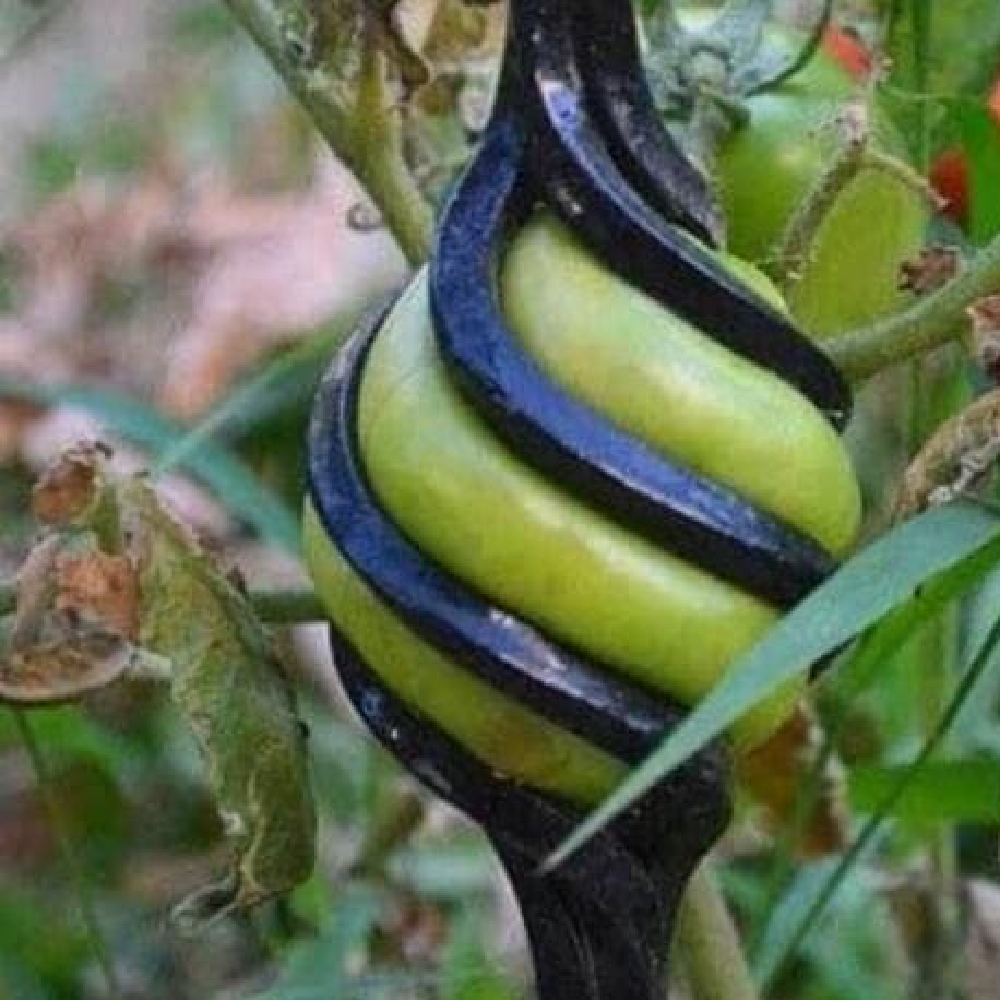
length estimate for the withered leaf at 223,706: 0.05 m.
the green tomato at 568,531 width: 0.05 m.
